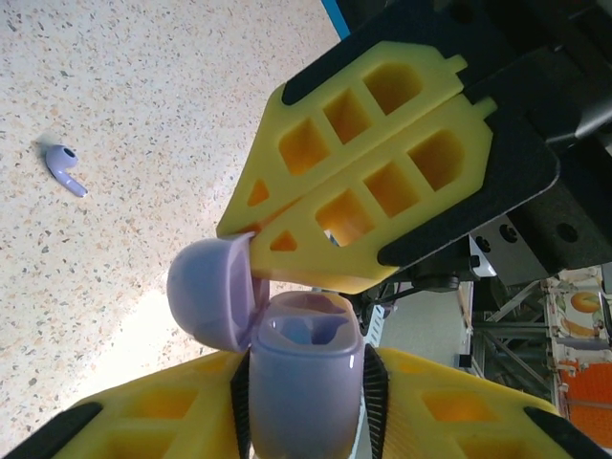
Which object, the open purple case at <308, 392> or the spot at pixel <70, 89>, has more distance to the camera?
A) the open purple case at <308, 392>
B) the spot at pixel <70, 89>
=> B) the spot at pixel <70, 89>
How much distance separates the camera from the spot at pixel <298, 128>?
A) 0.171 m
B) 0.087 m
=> B) 0.087 m
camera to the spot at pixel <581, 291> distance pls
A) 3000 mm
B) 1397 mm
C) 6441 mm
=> A) 3000 mm
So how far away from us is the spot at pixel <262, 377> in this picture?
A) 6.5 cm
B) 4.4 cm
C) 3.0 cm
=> A) 6.5 cm
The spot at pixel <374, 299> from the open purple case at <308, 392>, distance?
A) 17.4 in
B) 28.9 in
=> A) 17.4 in
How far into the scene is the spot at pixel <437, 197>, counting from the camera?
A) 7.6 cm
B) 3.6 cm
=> A) 7.6 cm
